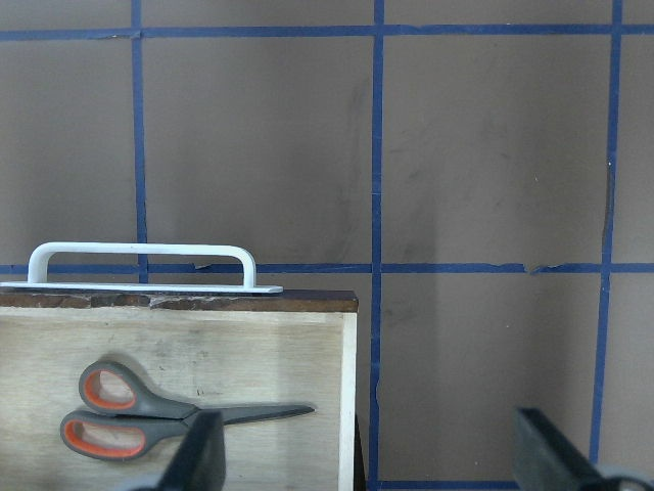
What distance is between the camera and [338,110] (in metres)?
0.481

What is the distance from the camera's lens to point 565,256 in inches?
19.37

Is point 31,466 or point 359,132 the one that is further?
point 359,132

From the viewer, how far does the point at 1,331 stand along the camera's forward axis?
1.268ft

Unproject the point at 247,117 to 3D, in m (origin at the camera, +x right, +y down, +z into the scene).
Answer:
(-0.087, -0.128, 0.482)

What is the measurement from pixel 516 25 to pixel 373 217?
0.239 m

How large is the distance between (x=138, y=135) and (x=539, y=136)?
16.13 inches

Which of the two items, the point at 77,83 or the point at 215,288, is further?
the point at 77,83

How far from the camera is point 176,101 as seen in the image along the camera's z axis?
0.481 m

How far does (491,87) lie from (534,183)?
10.8 centimetres

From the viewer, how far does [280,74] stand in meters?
0.478

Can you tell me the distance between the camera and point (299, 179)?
1.599 feet

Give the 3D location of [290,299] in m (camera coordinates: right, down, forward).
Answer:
(-0.029, 0.039, 0.322)

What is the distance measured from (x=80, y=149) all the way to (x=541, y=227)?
0.483m

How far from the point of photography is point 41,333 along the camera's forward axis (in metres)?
0.386

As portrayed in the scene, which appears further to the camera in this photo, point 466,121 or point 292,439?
point 466,121

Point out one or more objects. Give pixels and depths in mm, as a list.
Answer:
- scissors (153, 414): 380 mm

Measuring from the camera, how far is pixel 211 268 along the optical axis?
1.630ft
